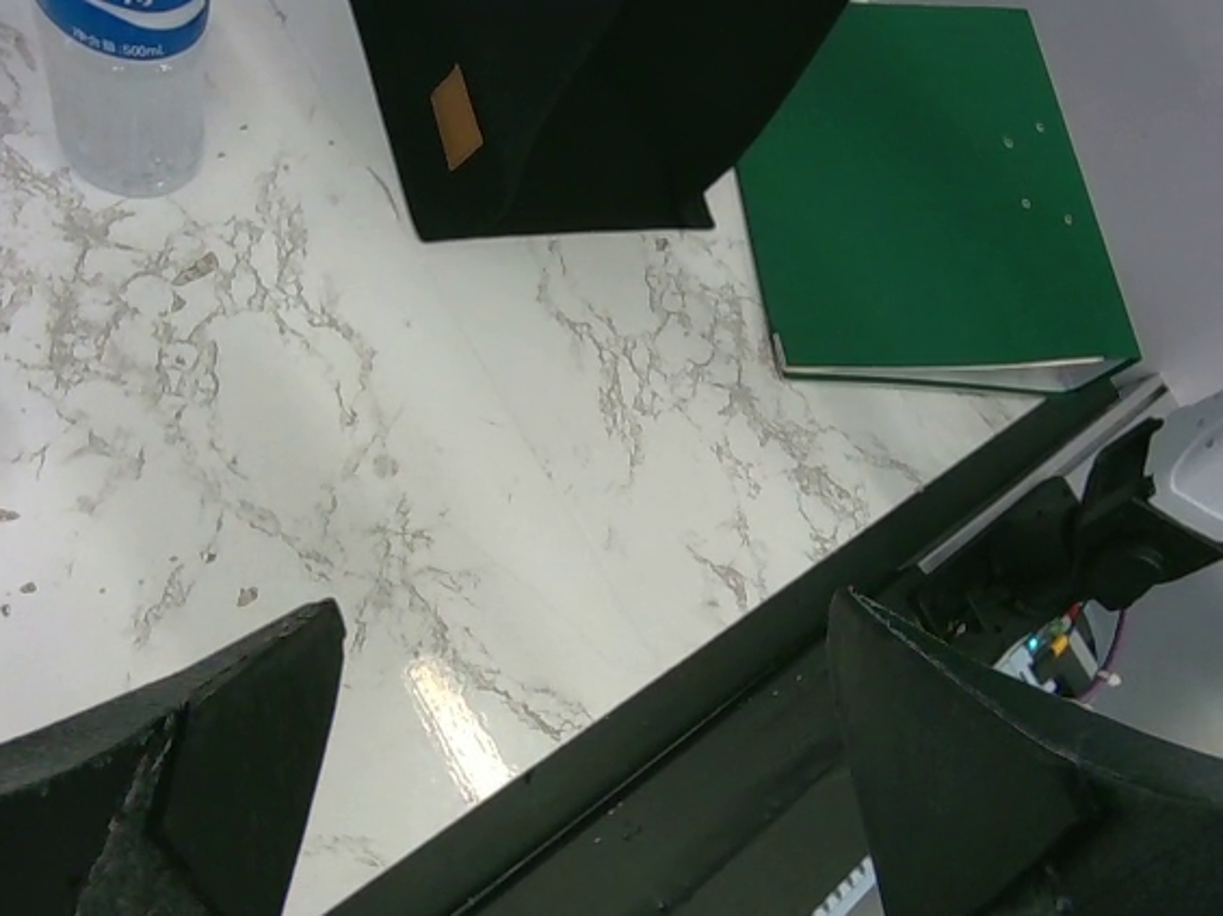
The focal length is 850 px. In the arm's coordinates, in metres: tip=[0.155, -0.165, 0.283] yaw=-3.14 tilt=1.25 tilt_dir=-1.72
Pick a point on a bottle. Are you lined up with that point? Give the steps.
Bottle: at (124, 50)
Going straight down, the gripper lands at: (343, 741)
Error right in the image ~ -0.125 m
Error up in the image ~ 0.255 m
Image right, in the arm's axes = (cos(yaw), sin(yaw)) = (cos(-3.14), sin(-3.14)) = (-1.000, -0.002)
Image up, in the arm's axes = (-sin(yaw), cos(yaw)) = (0.002, -1.000)
Move = error right * image right + error up * image up = -0.125 * (-1.000, -0.002) + 0.255 * (0.002, -1.000) = (0.126, -0.255) m
Target = tip + move = (0.155, -0.165) + (0.126, -0.255) = (0.281, -0.420) m
Length of the move = sqrt(0.126**2 + (-0.255)**2) = 0.284 m
Lined up (within 0.02 m)? 0.284 >= 0.02, so no
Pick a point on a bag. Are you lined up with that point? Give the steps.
Bag: at (546, 111)
Going straight down, the gripper lands at: (343, 741)
Error right in the image ~ 0.046 m
Error up in the image ~ 0.271 m
Image right, in the arm's axes = (cos(yaw), sin(yaw)) = (cos(-3.14), sin(-3.14)) = (-1.000, -0.002)
Image up, in the arm's axes = (-sin(yaw), cos(yaw)) = (0.002, -1.000)
Move = error right * image right + error up * image up = 0.046 * (-1.000, -0.002) + 0.271 * (0.002, -1.000) = (-0.045, -0.271) m
Target = tip + move = (0.155, -0.165) + (-0.045, -0.271) = (0.110, -0.436) m
Length of the move = sqrt((-0.045)**2 + (-0.271)**2) = 0.275 m
Lined up (within 0.02 m)? 0.275 >= 0.02, so no
